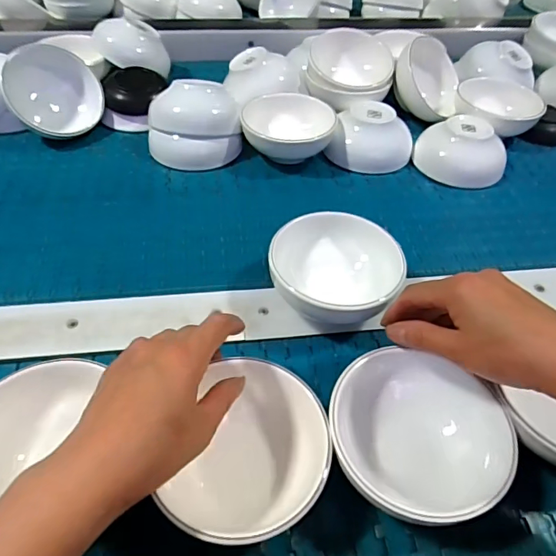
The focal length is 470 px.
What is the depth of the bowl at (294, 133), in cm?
59.7
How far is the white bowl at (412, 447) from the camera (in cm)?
32.1
